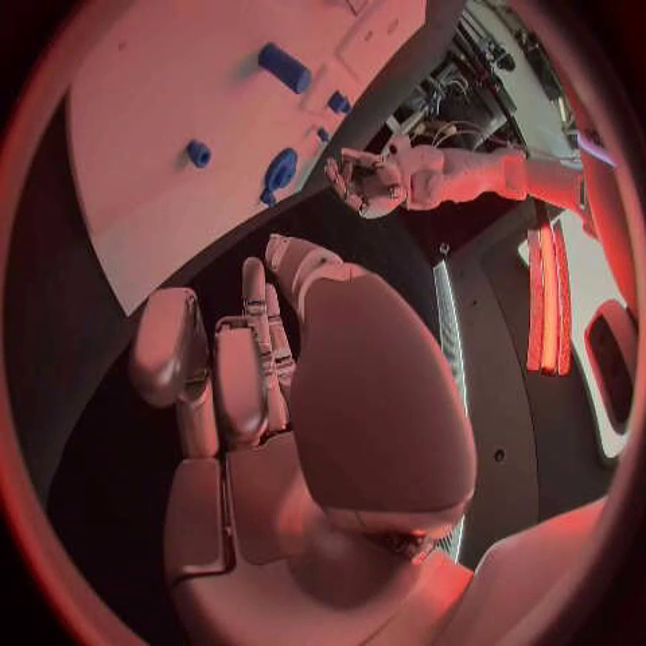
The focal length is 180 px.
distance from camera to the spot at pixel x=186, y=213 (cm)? 13.8
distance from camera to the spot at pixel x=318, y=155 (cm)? 31.7
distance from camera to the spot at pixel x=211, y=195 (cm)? 15.8
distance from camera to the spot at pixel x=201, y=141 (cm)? 9.3
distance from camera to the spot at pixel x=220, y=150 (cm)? 11.7
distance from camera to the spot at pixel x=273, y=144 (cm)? 18.2
